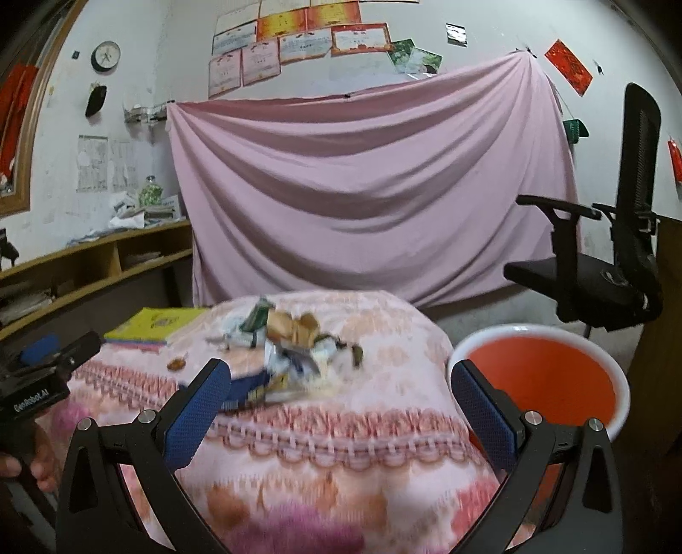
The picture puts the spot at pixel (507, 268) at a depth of sixty-six centimetres.
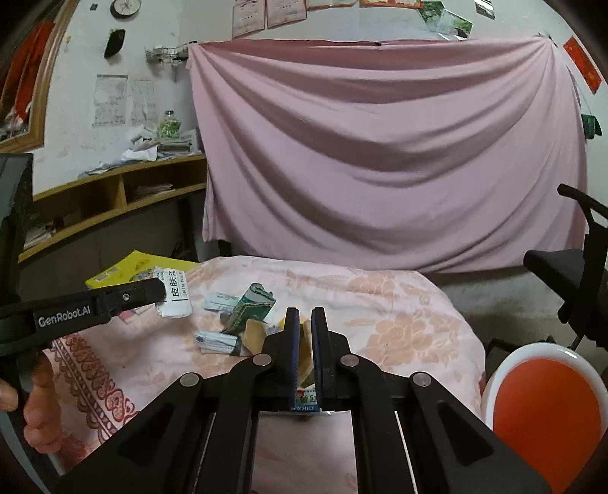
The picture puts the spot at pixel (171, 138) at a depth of eighty-nine centimetres.
